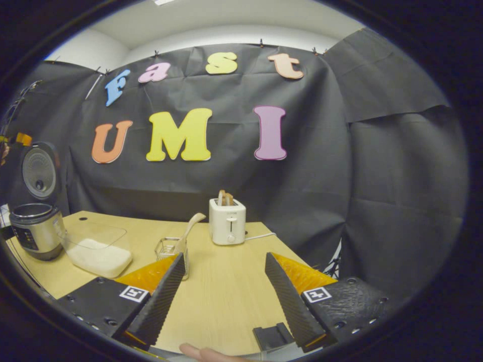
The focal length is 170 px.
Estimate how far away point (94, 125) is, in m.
0.769
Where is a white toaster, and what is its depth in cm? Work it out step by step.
Position in the image: (227, 216)
Opposite edges: (209, 221), (245, 221)
Size in pixels = 245 - 209 = 36 px
Physical size ≈ 12.6 cm
Depth = focal length * physical size / size in pixels = 170 * 12.6 / 36 = 59.5 cm
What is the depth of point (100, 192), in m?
0.809
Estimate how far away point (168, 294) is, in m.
0.088
